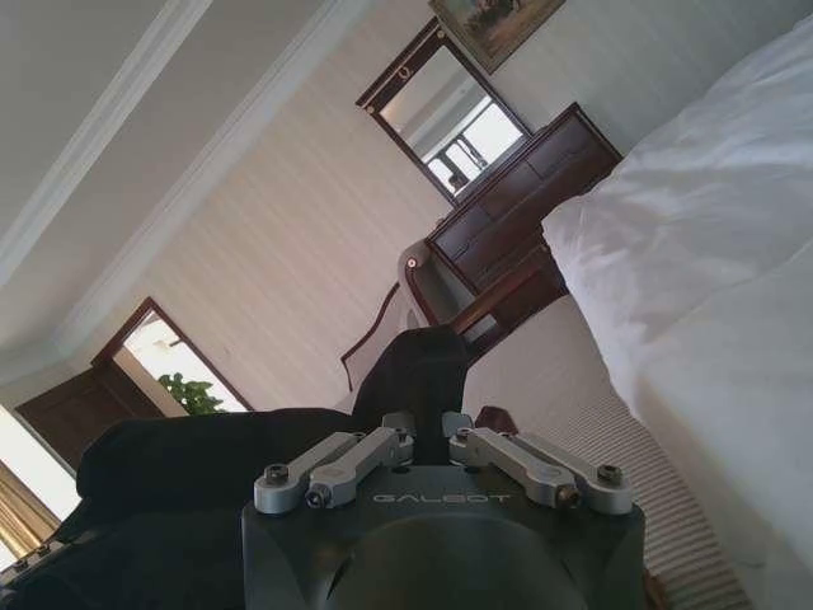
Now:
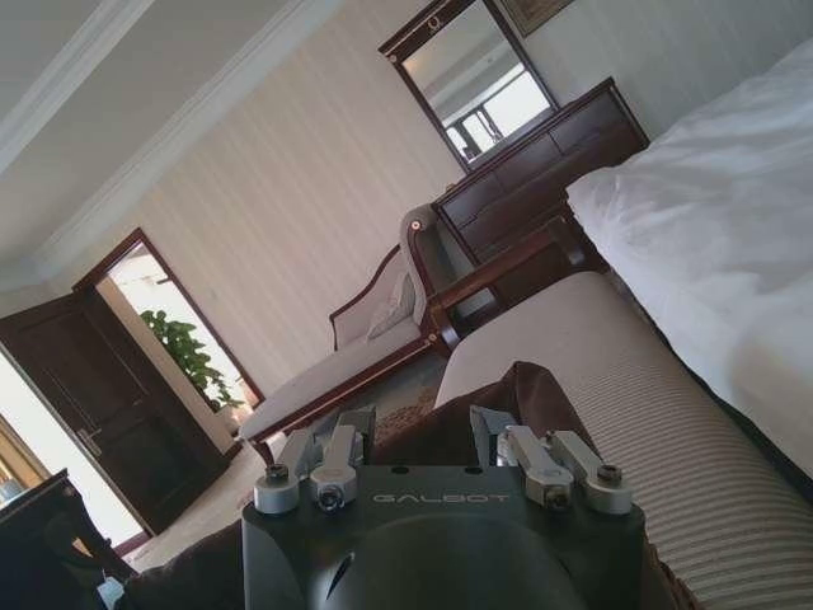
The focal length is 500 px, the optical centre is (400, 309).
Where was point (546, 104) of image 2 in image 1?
[519, 133]
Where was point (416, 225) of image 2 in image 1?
[411, 263]
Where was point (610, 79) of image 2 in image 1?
[575, 104]
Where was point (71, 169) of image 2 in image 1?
[81, 251]
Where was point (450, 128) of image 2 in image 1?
[433, 160]
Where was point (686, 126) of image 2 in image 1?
[637, 156]
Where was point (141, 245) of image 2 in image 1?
[152, 313]
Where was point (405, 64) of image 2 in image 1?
[382, 112]
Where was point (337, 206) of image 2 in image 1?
[335, 252]
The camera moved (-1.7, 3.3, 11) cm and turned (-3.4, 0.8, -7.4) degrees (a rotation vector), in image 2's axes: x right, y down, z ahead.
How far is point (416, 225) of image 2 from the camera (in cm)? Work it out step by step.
Match in image 1: (411, 263)
Lens distortion: small
Without the rotation = (411, 263) rotated by (3.4, -0.8, 7.4) degrees = (412, 234)
Parallax in y = 234 − 225 = 9 px, too small to triangulate
Depth by eye ≈ 270.1 cm
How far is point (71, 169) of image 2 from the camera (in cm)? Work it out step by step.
Match in image 1: (81, 251)
Lens distortion: small
Without the rotation = (81, 251) rotated by (3.4, -0.8, 7.4) degrees = (80, 178)
Parallax in x = 80 − 71 = 9 px, too small to triangulate
Depth by eye ≈ 332.1 cm
